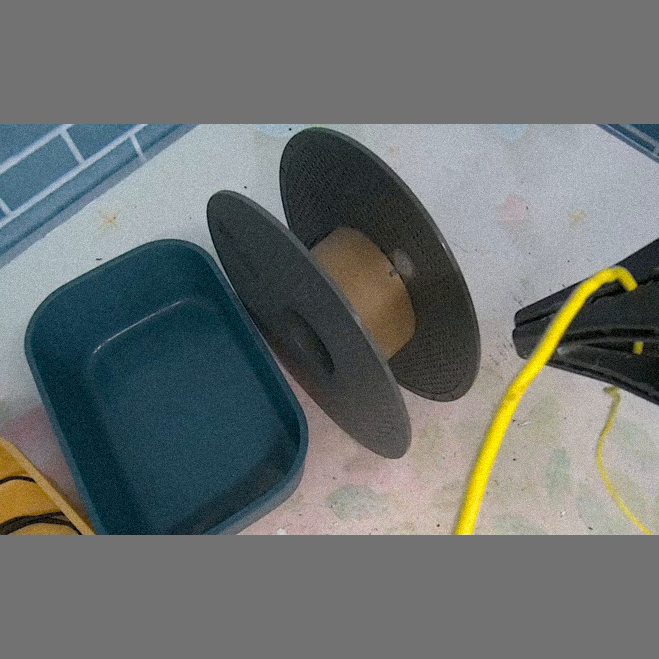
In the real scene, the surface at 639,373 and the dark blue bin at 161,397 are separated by 38 cm, point to point.
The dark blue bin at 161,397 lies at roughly 43 cm from the camera.
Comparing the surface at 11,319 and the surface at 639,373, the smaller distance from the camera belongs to the surface at 639,373.
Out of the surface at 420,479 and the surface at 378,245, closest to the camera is the surface at 378,245.
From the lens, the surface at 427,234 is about 26 cm away.
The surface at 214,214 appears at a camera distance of 32 cm.
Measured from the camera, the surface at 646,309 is 13 cm away.
